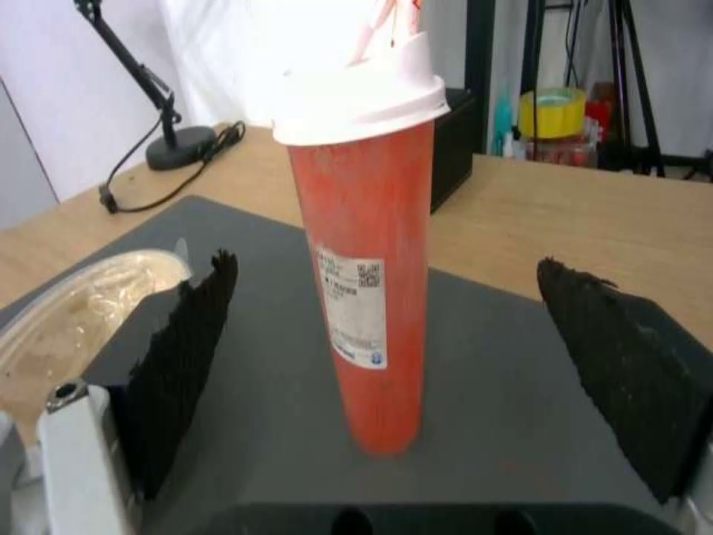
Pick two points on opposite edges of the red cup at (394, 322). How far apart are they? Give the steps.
Physical span ≈ 17.0 cm
Opposite edges: (361, 140), (415, 437)
Span in the image = sqrt((415 - 361)^2 + (437 - 140)^2) = 302 px
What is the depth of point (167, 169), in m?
0.723
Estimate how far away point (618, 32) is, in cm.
193.9
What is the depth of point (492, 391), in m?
0.276
